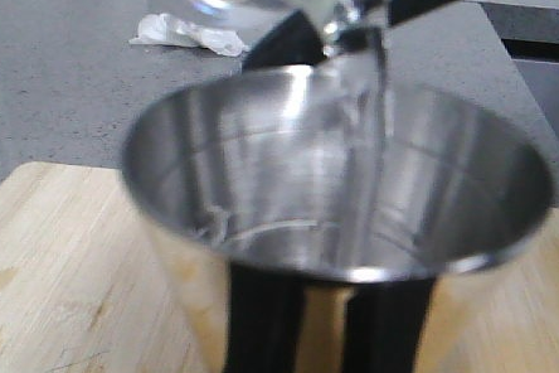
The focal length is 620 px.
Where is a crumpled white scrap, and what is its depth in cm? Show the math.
Position in the image: (184, 32)
Endpoints: (138, 27), (243, 41)
Span in the image = √((243 - 138)² + (41 - 27)²) = 106 px
True span ≈ 8.6 cm
Distance = focal length × true span / span in the image = 620 × 8.6 / 106 = 50.3 cm
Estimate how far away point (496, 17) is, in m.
0.691
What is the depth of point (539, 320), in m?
0.238
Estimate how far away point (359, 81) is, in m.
0.085
